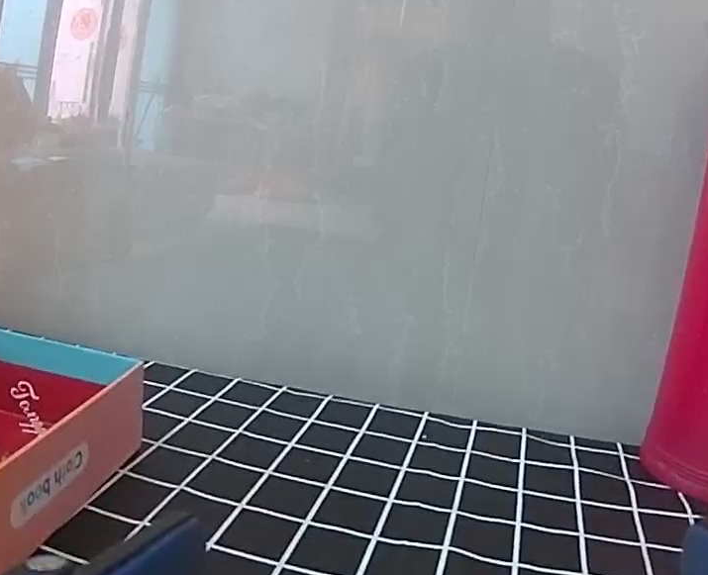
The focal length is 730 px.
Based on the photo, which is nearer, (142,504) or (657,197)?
(142,504)

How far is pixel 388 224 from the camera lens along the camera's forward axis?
608 millimetres

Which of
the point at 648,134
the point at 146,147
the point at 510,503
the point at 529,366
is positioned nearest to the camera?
the point at 510,503

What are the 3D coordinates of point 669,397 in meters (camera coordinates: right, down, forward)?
(0.234, 0.080, 0.509)

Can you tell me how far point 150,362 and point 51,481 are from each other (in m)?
0.286

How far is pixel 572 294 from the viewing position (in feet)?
1.915

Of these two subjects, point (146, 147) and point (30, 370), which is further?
point (146, 147)

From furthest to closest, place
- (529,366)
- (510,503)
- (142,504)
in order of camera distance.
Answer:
1. (529,366)
2. (510,503)
3. (142,504)

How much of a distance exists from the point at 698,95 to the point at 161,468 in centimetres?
49.0

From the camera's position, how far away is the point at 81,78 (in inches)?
25.59

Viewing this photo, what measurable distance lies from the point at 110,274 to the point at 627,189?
1.532 feet

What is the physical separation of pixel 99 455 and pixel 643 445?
39.8cm

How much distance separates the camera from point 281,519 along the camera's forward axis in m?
0.398

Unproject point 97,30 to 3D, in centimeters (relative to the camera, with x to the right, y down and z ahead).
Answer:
(-24.7, -24.4, 63.9)

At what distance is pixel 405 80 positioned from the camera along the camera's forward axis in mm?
588

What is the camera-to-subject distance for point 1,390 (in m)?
0.467

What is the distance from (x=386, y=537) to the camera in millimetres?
392

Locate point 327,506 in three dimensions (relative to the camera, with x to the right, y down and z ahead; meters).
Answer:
(-0.017, 0.128, 0.420)

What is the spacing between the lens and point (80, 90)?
0.652 meters

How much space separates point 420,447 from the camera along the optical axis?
519 millimetres

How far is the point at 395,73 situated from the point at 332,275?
17.7 centimetres

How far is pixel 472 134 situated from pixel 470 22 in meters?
0.094

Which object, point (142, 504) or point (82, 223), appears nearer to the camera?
point (142, 504)
